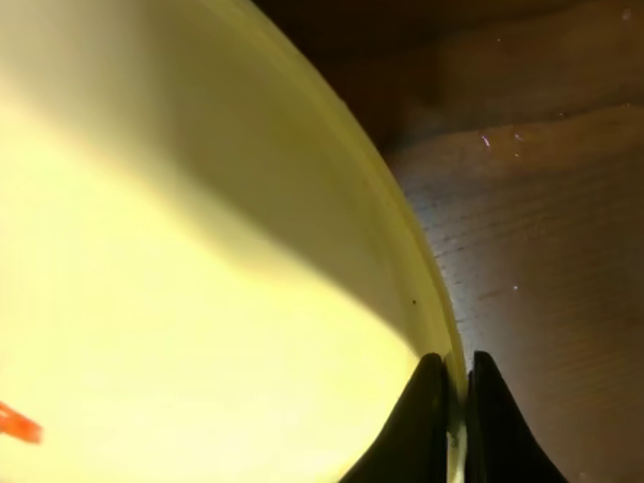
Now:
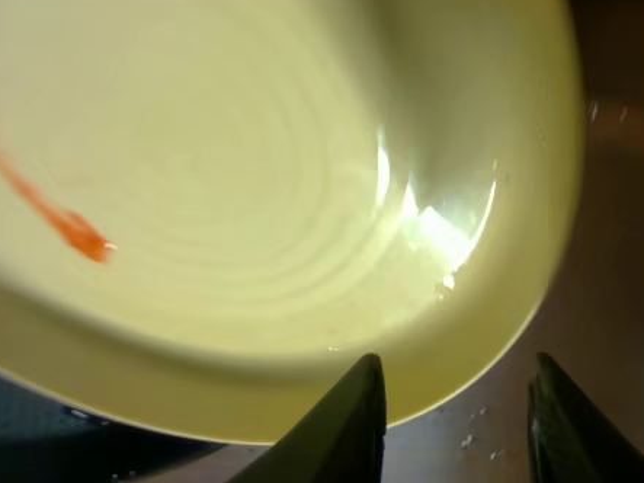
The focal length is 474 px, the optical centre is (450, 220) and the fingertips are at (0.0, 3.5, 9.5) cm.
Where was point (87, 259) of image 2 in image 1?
[23, 443]
